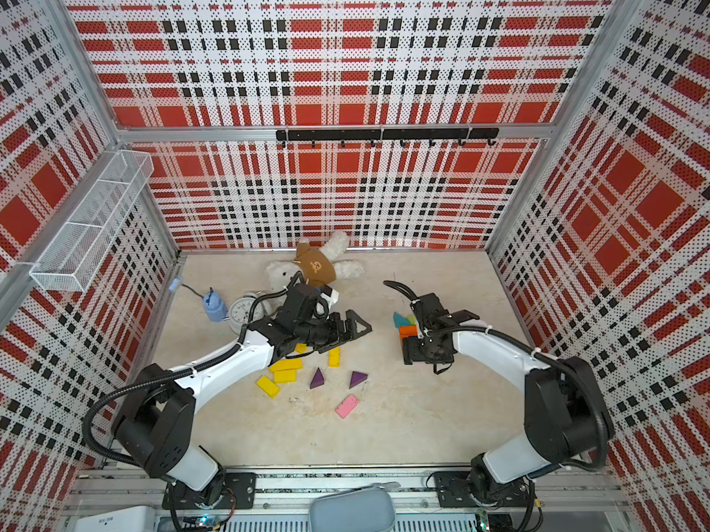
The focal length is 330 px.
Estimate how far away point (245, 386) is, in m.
0.912
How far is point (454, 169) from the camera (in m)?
1.033
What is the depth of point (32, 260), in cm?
62.7
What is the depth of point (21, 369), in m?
0.636
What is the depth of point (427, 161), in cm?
101.1
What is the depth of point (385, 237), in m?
1.264
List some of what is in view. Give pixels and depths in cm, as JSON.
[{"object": "teal triangle block", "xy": [398, 319], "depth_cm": 105.1}, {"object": "orange block", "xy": [403, 330], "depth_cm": 101.4}, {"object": "yellow upright long block", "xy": [335, 354], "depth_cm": 95.8}, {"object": "yellow short block", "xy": [281, 376], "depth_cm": 91.5}, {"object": "white teddy bear brown shirt", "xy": [323, 266], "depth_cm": 108.2}, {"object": "yellow small block", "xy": [268, 386], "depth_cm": 90.6}]
